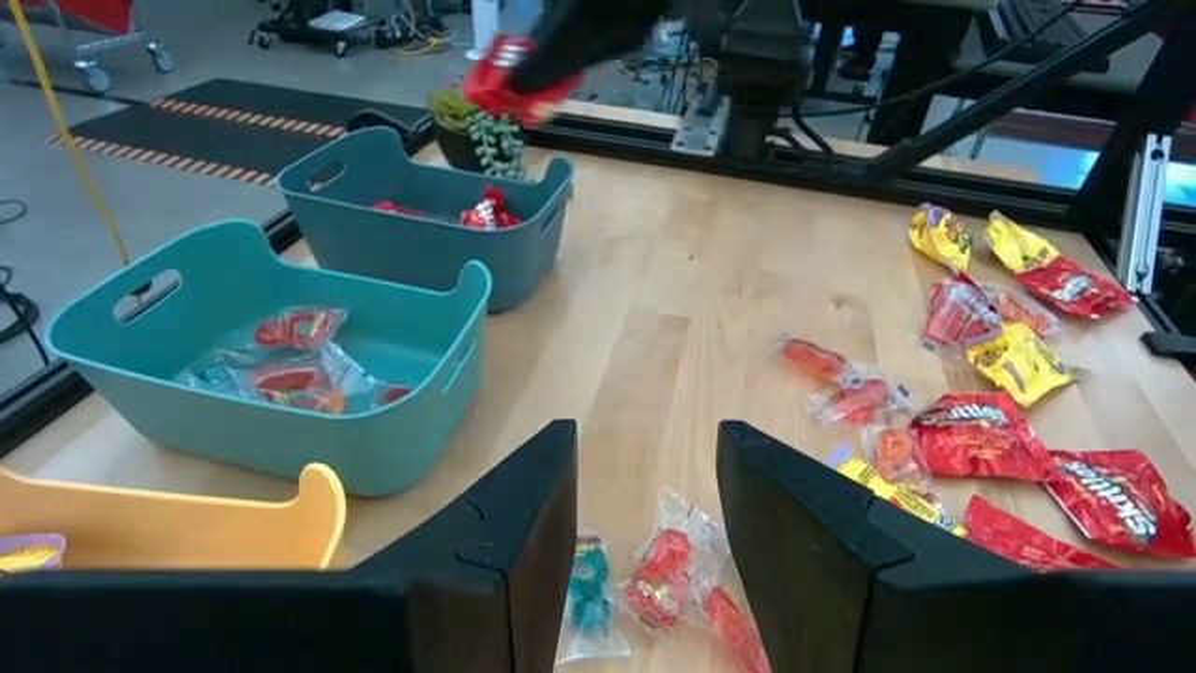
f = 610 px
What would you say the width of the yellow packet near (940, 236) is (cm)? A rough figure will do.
6cm.

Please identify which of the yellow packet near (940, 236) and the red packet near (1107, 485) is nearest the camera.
The red packet.

